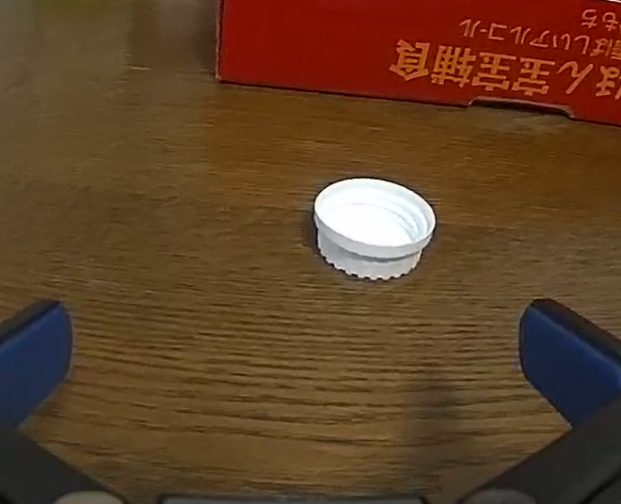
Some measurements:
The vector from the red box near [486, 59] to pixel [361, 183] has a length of 12.9 centimeters.
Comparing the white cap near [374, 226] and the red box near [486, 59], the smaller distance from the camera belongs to the white cap.
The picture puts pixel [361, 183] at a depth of 25.1 centimeters.
